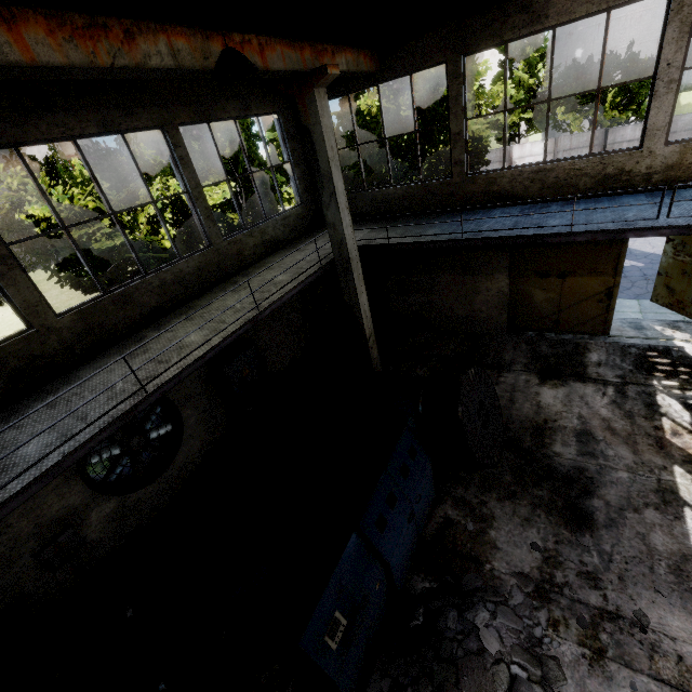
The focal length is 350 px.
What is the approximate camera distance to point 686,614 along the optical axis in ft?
15.9

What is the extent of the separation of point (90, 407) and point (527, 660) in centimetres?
711

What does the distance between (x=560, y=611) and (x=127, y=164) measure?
17.7m

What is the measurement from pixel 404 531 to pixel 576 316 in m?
8.54

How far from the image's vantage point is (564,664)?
15.4ft

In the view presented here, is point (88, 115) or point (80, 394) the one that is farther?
point (88, 115)

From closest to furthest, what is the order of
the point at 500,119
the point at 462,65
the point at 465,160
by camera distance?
the point at 462,65
the point at 465,160
the point at 500,119

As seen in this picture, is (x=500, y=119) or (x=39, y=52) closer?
(x=39, y=52)

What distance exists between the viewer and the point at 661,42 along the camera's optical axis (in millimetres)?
6711

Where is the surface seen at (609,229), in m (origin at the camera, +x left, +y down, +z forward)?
(-5.02, -2.22, 6.60)

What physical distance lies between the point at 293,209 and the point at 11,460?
930cm

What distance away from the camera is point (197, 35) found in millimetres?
4695

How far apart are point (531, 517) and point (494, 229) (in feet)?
19.2

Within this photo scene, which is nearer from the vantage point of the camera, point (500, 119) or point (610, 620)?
point (610, 620)

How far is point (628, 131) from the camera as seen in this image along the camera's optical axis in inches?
887

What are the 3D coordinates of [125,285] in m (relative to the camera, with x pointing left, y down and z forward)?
(4.51, -1.23, 7.09)

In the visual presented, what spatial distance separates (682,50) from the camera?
21.6 feet

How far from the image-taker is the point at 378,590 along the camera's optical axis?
5.24 meters

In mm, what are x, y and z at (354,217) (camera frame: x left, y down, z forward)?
(-275, -4342, 11727)

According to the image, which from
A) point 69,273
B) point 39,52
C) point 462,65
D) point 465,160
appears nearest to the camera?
point 39,52

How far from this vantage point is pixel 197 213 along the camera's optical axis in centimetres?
831

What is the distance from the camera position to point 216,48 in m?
4.96

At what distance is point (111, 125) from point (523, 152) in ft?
92.5
